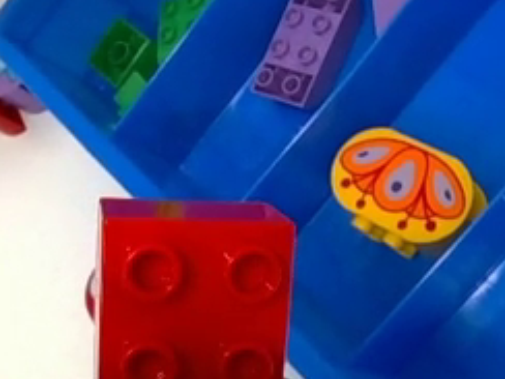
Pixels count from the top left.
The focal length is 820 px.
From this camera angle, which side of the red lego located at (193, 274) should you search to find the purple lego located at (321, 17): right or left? Right
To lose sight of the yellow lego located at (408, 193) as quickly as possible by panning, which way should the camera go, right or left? Left
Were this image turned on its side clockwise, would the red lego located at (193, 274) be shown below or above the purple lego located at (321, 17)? Above
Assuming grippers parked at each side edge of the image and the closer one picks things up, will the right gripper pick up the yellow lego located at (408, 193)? Yes
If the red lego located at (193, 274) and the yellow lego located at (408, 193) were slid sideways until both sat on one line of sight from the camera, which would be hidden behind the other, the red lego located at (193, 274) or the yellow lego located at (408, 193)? The yellow lego
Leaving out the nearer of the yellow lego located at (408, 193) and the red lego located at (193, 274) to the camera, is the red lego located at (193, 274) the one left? No
